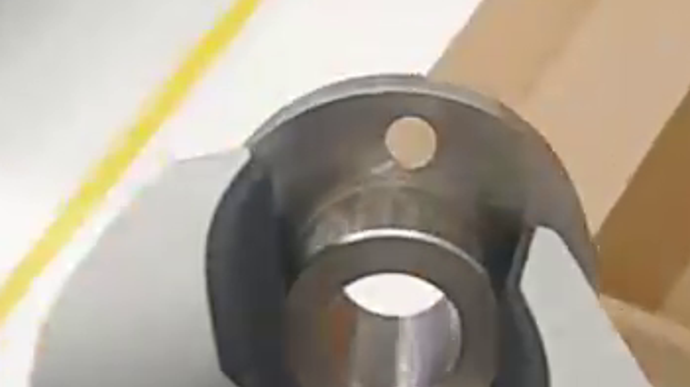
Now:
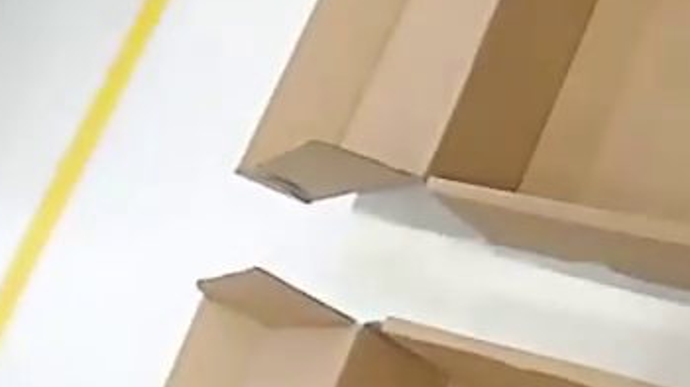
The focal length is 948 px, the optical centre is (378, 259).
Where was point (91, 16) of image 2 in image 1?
[169, 15]
